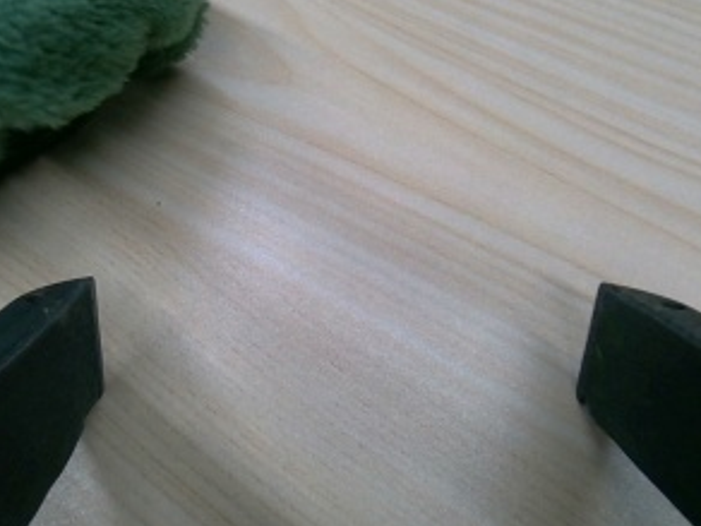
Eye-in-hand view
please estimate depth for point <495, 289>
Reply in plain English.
Point <495, 289> is at a depth of 112 mm.
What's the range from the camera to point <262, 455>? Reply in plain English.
Point <262, 455> lies at roughly 92 mm from the camera.
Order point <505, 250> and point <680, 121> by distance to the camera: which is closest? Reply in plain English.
Between point <505, 250> and point <680, 121>, the one closer to the camera is point <505, 250>.
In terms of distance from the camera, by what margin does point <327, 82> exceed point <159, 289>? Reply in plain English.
Seen from the camera, point <327, 82> lies further off than point <159, 289> by about 31 mm.
